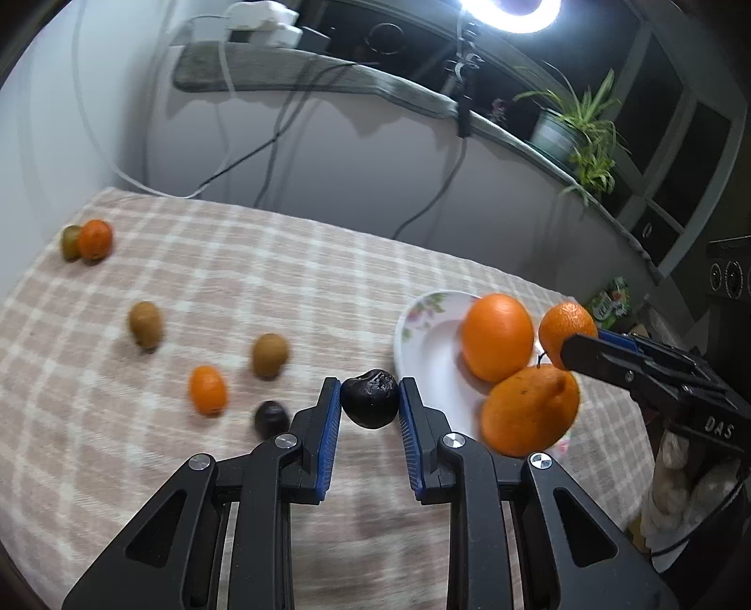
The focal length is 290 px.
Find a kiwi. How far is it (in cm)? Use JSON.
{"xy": [144, 318], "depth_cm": 14.1}
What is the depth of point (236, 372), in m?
0.17
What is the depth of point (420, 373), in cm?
20.0
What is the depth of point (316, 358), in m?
0.20
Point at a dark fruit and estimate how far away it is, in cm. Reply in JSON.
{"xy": [369, 397], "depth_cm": 10.9}
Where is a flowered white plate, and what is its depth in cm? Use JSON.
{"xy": [426, 337], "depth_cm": 22.5}
